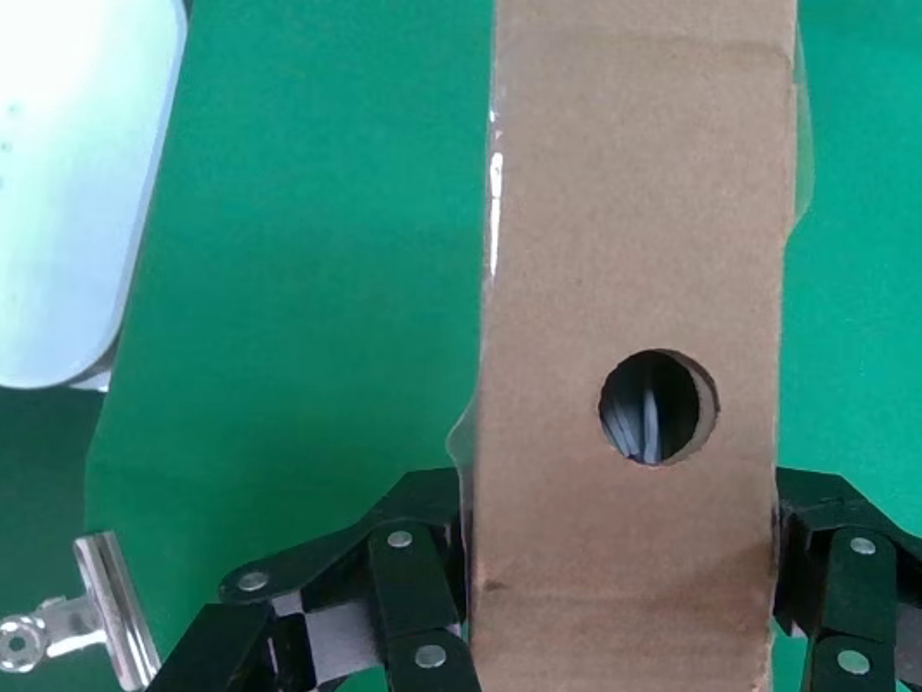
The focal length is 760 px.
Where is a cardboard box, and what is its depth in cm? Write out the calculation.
Location: (642, 85)
Edges: (478, 380), (777, 396)
Apparent size = sqrt((777 - 478)^2 + (396 - 380)^2) = 299 px
True size ≈ 4.9 cm
Distance from the camera = focal length * true size / apparent size = 760 * 4.9 / 299 = 12.5 cm
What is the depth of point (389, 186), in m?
0.398
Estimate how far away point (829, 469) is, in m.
0.408
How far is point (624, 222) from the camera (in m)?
0.123
